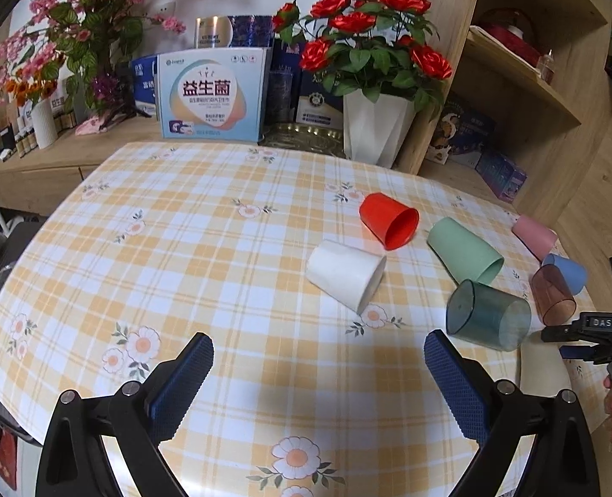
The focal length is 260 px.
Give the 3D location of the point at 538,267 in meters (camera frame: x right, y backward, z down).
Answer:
(0.489, -0.391, 0.035)

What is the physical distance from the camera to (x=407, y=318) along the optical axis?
27.2 cm

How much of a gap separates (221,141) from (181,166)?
0.19 metres

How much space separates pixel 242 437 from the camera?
0.17 metres

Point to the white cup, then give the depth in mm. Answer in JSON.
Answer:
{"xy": [346, 273], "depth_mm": 239}

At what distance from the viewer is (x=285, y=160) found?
0.49 meters

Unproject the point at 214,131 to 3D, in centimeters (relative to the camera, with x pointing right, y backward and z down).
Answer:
(-22.6, -57.4, -28.8)

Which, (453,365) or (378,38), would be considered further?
(378,38)

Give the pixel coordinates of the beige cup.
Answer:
[540,371]

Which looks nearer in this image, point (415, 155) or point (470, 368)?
point (470, 368)

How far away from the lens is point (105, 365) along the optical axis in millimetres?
179

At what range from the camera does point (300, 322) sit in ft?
0.83

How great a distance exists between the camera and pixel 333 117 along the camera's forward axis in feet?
2.30

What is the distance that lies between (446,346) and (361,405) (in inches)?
5.85

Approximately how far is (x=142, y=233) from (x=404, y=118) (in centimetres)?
50.3

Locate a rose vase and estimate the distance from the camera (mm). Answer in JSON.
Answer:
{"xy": [374, 123], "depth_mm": 470}

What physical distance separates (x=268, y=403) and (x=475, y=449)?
215mm

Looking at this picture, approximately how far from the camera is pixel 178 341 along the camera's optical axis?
0.709 feet

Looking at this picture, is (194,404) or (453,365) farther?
(194,404)

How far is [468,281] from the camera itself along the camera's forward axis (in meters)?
0.25
